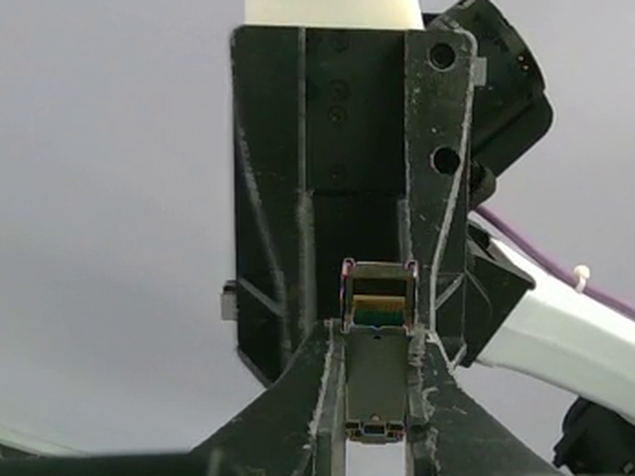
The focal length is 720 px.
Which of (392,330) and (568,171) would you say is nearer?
(392,330)

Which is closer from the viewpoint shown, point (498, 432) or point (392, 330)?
point (498, 432)

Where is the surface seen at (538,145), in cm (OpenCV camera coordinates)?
(22.9, -9.5, 72.0)

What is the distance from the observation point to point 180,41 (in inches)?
27.37

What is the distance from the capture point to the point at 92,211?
2.504 feet

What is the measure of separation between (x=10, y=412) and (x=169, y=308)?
0.22 m

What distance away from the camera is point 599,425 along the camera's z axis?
47.3 cm

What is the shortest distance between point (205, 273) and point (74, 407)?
9.33 inches

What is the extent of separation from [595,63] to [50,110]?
1.765 feet

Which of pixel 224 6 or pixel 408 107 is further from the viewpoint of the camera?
pixel 224 6

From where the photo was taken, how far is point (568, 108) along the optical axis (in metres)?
0.70

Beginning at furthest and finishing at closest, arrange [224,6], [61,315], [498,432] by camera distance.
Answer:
[61,315]
[224,6]
[498,432]

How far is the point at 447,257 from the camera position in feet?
0.72

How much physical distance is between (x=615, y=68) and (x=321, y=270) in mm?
575

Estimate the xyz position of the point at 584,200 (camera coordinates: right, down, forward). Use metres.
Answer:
(0.286, -0.040, 0.741)

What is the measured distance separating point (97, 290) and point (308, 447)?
74.9cm

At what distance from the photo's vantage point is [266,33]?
215 millimetres

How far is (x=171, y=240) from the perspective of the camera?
0.77 m

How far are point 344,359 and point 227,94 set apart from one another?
0.60m

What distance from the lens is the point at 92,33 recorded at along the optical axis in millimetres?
697

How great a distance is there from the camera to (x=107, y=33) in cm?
69.6

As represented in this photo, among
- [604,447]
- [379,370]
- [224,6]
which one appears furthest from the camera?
[224,6]

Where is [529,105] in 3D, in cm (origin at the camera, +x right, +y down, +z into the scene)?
(9.5, -5.9, 31.3)
